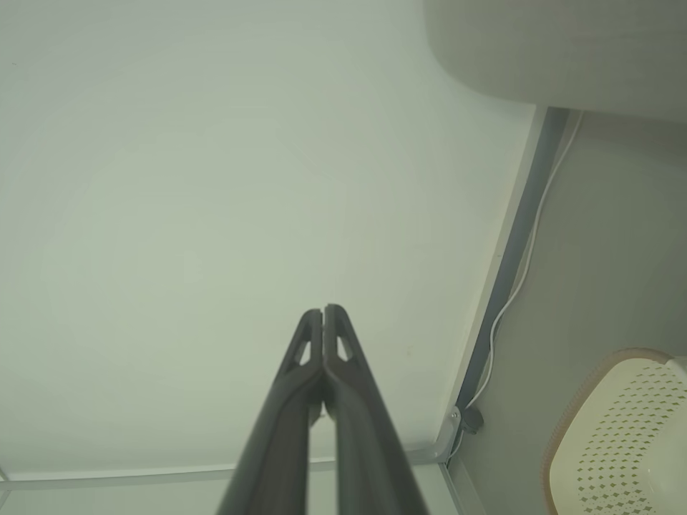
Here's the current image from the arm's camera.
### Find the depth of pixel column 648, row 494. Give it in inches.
18.6 inches.

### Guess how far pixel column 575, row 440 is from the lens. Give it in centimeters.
46.8 centimeters.

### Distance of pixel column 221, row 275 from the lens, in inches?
27.4 inches.

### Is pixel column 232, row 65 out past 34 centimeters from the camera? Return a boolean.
True

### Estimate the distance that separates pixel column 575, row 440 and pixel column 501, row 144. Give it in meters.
0.513 meters.

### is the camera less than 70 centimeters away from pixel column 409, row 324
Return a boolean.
False

